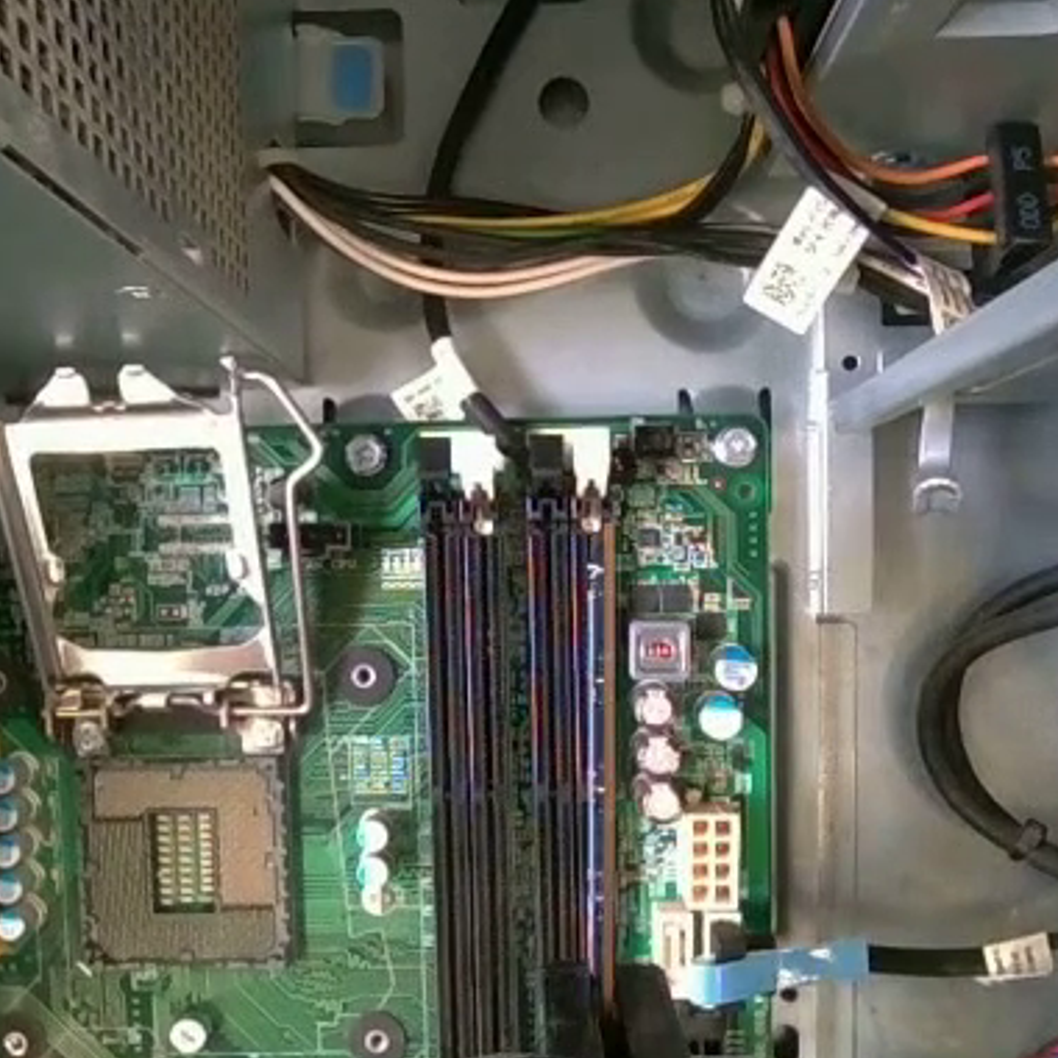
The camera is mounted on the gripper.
<question>how wide would u say the empty CPU socket at 179,845 is</question>
<answer>about 0.040 meters</answer>
<question>The ram at 608,730 and the empty CPU socket at 179,845: distance?</question>
<answer>about 0.090 meters</answer>
